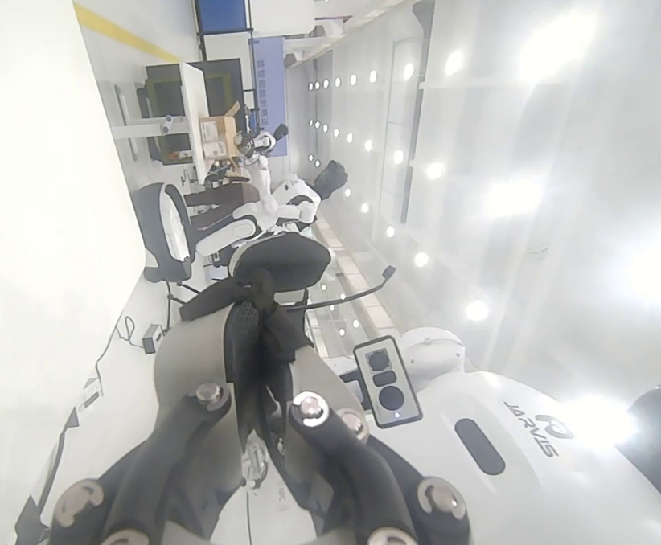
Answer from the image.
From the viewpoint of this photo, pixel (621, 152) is 388 cm away.
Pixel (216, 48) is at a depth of 583 cm.
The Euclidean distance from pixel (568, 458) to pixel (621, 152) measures 435 cm.
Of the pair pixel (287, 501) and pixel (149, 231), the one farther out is pixel (149, 231).
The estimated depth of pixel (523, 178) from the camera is 469 cm.
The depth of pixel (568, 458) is 37 cm.
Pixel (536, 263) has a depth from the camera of 461 cm.
